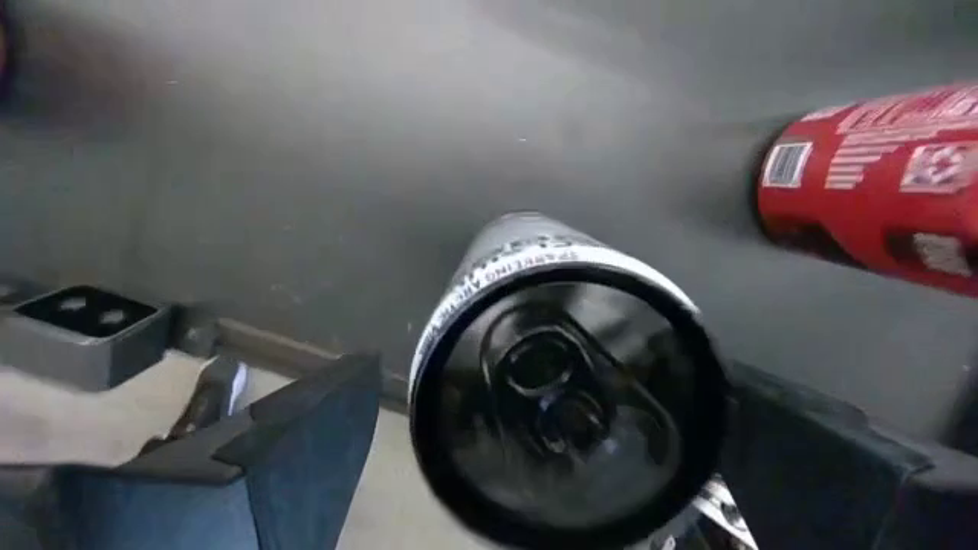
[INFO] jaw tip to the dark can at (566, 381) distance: 0.025 m
